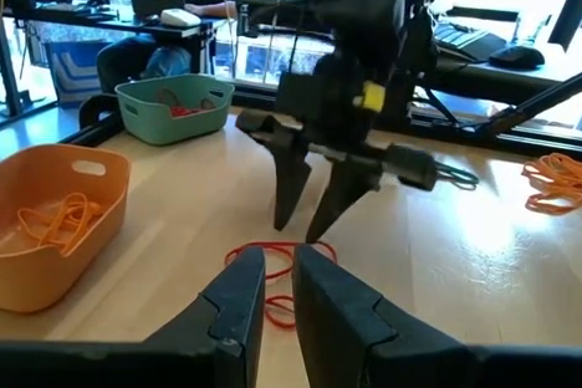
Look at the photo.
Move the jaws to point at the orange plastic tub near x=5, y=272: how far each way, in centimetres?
Go 15.1 cm left and 7.1 cm down.
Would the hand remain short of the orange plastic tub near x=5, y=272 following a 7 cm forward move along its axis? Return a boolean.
True
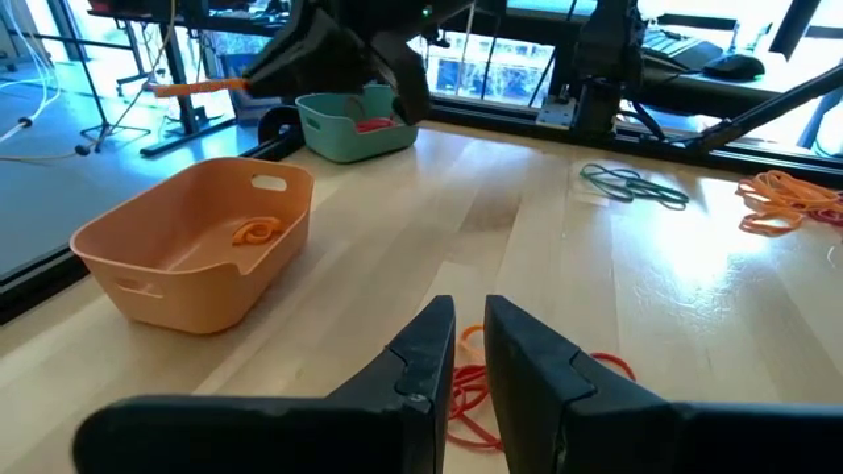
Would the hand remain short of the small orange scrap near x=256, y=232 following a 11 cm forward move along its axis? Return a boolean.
True
